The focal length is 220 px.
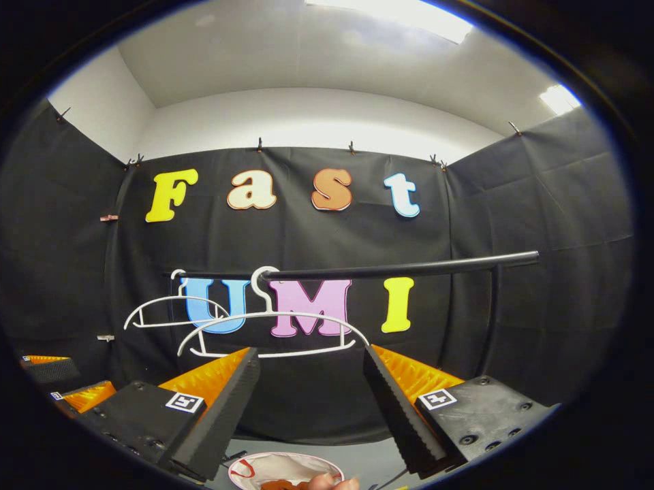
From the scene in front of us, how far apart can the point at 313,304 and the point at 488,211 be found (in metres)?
1.046

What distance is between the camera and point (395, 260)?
97.9 centimetres

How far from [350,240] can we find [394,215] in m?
0.285

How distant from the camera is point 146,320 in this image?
70.4 cm

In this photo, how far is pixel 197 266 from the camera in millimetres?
808

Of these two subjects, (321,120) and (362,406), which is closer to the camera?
(362,406)

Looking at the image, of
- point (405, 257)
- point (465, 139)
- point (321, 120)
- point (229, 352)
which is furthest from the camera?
point (465, 139)

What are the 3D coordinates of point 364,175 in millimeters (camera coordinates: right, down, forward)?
(203, -411, 1086)

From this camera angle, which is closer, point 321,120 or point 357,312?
point 357,312

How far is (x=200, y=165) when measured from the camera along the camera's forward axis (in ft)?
3.024

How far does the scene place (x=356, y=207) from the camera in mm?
1016

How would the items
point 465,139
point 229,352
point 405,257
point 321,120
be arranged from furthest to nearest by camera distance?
point 465,139, point 321,120, point 405,257, point 229,352

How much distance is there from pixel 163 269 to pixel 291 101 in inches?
66.01

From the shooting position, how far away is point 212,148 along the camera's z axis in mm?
1081

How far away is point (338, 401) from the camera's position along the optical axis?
0.786m

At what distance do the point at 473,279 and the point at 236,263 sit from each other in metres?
1.130

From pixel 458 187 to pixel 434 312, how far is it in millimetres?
851

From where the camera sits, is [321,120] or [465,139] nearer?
[321,120]

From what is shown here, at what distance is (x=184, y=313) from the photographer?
2.496 ft

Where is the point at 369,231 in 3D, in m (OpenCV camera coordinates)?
(0.197, -0.070, 0.993)

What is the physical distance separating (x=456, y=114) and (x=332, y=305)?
113.93 inches

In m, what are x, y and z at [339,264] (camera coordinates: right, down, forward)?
(0.055, 0.094, 0.929)

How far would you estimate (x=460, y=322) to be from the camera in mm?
905
